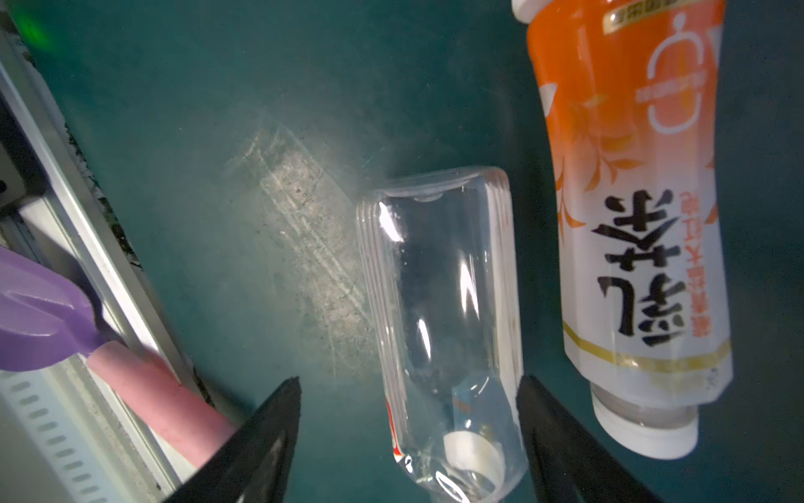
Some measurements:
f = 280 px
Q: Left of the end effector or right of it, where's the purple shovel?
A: Left
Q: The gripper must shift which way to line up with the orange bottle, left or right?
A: Right
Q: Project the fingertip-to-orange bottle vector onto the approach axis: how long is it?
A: Approximately 42 mm
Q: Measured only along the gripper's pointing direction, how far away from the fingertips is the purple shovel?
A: Approximately 71 mm
